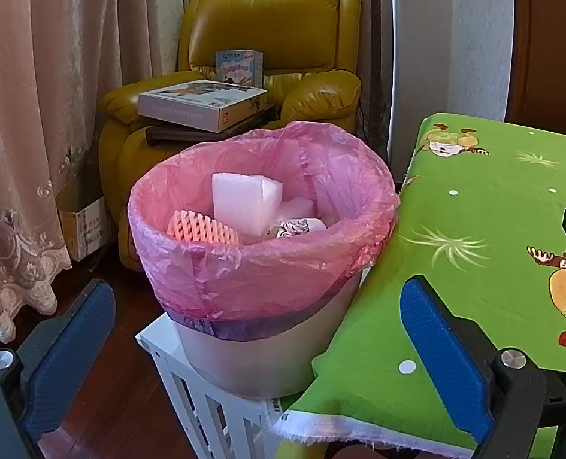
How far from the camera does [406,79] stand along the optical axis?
1533mm

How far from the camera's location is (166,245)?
0.267m

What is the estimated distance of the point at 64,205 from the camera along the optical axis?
1202mm

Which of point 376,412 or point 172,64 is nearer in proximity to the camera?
point 376,412

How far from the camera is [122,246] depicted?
4.012ft

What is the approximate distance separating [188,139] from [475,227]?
0.917 m

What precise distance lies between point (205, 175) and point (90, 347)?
350mm

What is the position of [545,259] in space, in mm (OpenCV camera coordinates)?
(243, 36, 279)

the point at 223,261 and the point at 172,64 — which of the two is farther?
the point at 172,64

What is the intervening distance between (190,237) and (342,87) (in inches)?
34.30

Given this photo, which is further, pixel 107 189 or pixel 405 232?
pixel 107 189

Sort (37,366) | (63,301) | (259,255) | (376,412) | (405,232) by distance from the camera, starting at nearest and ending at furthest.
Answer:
(37,366) → (376,412) → (259,255) → (405,232) → (63,301)

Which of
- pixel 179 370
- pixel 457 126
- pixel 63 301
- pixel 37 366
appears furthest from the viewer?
pixel 63 301

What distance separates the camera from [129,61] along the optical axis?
138.3 centimetres

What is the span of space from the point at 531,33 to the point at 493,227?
0.634 meters

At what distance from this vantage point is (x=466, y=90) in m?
1.199

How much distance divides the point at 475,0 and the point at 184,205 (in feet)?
3.982

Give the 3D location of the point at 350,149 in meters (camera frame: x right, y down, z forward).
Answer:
(0.070, -0.081, 0.372)

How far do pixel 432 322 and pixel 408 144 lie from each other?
1769mm

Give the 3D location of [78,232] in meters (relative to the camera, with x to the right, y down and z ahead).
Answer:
(-0.721, 0.028, 1.173)

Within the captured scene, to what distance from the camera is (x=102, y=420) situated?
2.708 ft

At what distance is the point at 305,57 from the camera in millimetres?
1443

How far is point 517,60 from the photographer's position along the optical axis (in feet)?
2.226
